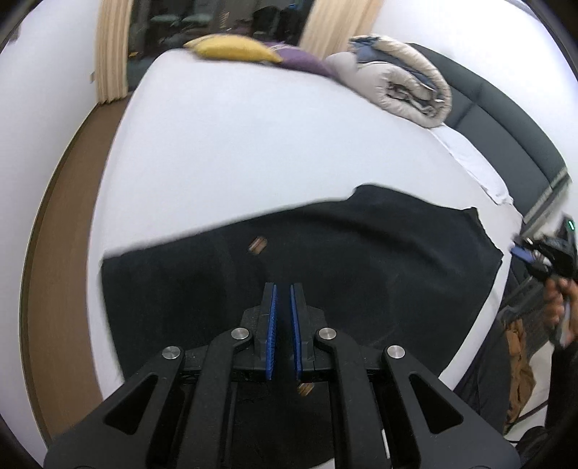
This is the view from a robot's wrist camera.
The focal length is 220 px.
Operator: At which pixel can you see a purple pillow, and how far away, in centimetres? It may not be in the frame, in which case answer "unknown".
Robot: [303, 60], 84.5 cm
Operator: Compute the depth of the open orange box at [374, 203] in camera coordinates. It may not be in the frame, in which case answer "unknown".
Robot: unknown
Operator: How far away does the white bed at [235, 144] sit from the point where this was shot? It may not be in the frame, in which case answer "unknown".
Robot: 31.7 cm.
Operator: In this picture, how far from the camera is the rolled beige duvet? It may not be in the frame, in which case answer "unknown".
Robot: 75.8 cm.
